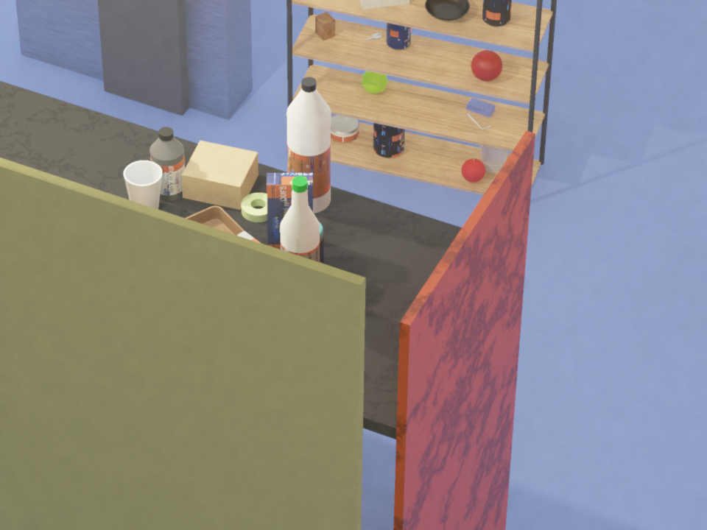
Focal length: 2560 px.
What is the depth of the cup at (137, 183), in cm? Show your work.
True span ≈ 7.1 cm
Endpoints: (125, 182), (160, 185)
Span in the image = √((160 − 125)² + (185 − 182)²) = 35 px
Depth = focal length × true span / span in the image = 2560 × 7.1 / 35 = 519.3 cm
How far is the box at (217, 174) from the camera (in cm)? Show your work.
True span ≈ 14.5 cm
Endpoints: (185, 167), (254, 182)
Span in the image = √((254 − 185)² + (182 − 167)²) = 71 px
Depth = focal length × true span / span in the image = 2560 × 14.5 / 71 = 522.8 cm
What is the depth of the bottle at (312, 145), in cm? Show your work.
True span ≈ 8.6 cm
Endpoints: (287, 145), (330, 145)
Span in the image = 330 − 287 = 43 px
Depth = focal length × true span / span in the image = 2560 × 8.6 / 43 = 512.0 cm
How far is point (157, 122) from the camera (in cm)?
685.7
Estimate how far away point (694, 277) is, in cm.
643.1
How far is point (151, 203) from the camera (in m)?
5.210
